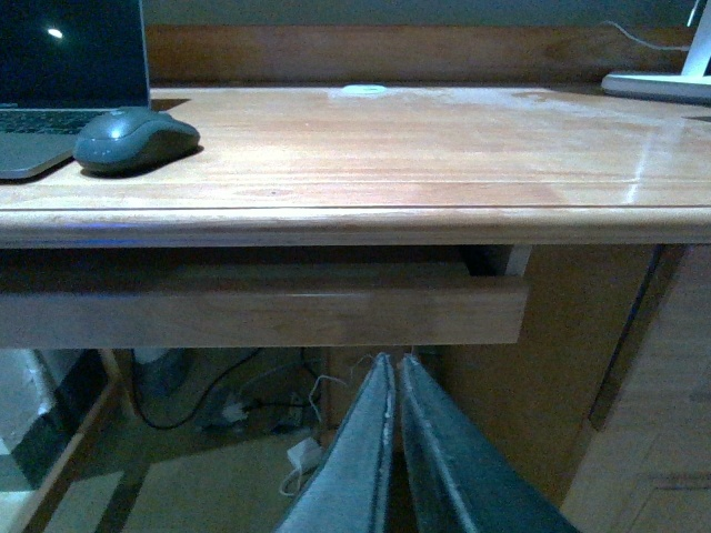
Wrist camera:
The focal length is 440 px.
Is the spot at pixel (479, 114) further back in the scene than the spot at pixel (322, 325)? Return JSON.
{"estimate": true}
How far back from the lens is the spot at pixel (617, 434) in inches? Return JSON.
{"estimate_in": 15.7}
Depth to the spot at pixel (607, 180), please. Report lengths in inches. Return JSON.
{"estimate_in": 12.6}
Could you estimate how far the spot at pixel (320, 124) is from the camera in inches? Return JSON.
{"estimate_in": 18.4}
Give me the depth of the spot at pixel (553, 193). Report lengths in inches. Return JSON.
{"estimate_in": 11.6}
